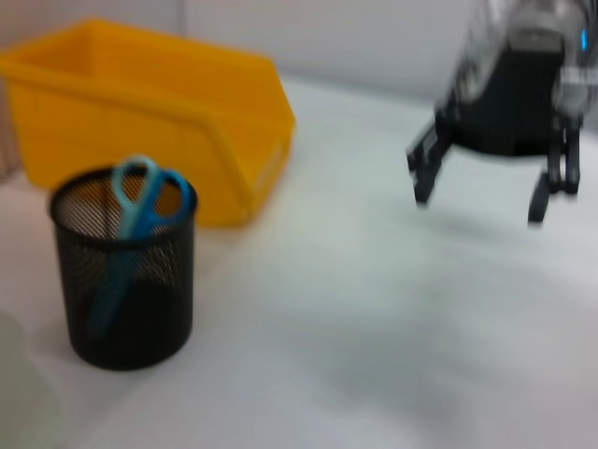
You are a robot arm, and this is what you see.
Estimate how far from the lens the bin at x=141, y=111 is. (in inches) About 16.7in.
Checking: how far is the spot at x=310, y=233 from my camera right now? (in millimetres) Approximately 503mm.
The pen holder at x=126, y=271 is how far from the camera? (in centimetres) It's roughly 31.2cm from the lens.
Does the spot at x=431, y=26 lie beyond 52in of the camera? no
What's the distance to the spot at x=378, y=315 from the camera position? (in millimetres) It's roughly 424mm from the lens.
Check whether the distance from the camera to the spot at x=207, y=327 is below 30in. yes
